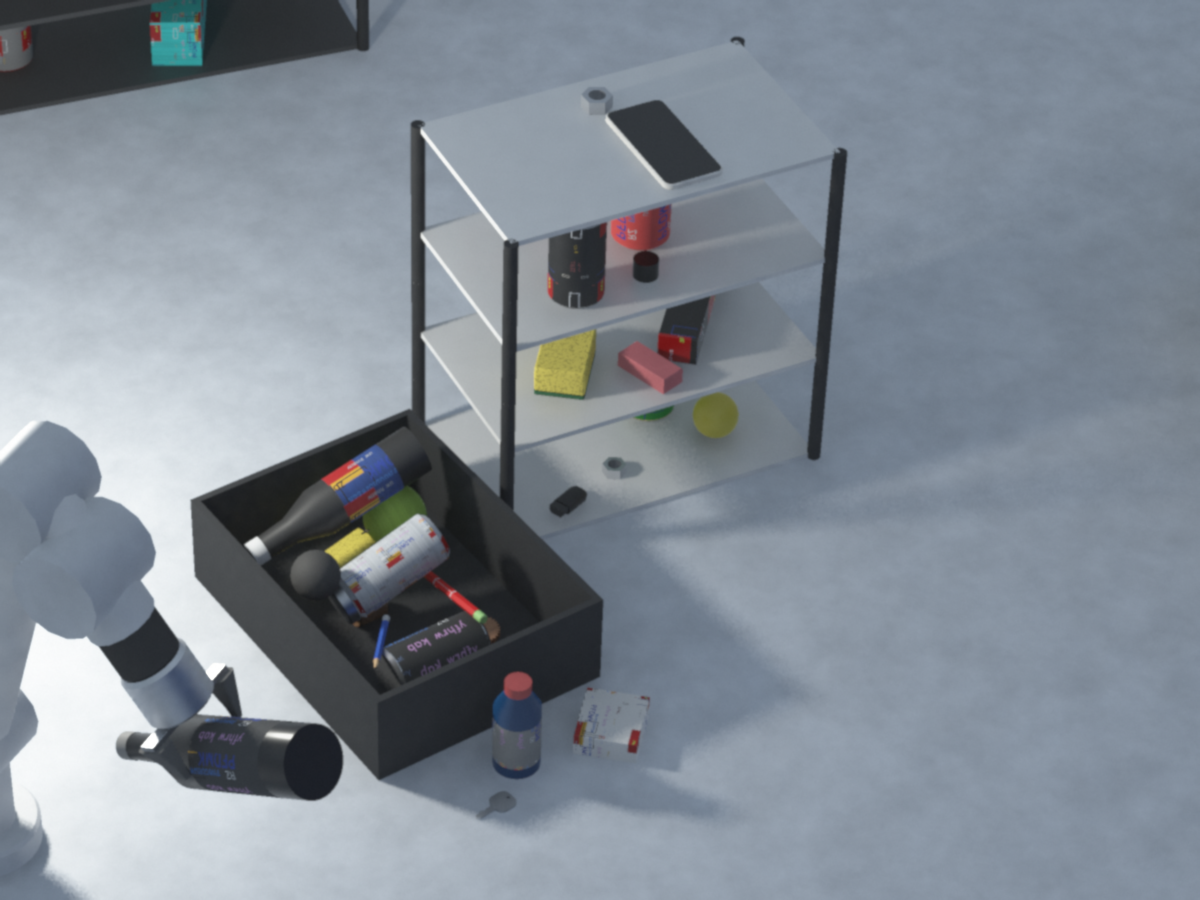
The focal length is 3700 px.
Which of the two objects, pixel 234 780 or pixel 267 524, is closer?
pixel 234 780

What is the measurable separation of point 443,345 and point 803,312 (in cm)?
55.5

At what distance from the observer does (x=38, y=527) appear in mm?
3558

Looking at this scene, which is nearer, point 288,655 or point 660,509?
point 288,655

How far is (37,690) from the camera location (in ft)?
13.718

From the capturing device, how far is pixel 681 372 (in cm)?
437.2

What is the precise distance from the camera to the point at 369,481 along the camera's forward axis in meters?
4.245

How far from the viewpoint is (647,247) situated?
14.181ft

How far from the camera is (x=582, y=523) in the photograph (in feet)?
14.486

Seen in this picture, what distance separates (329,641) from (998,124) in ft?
4.802

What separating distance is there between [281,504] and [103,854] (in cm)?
53.5

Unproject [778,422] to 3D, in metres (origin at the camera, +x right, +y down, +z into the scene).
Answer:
(0.220, -0.034, 4.569)

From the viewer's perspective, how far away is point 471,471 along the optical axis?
430.8 centimetres

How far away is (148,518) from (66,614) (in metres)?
0.840

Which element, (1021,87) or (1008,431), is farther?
(1021,87)

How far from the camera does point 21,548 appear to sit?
11.770ft

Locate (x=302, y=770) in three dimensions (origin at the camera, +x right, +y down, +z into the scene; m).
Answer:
(-0.289, 0.312, 3.600)

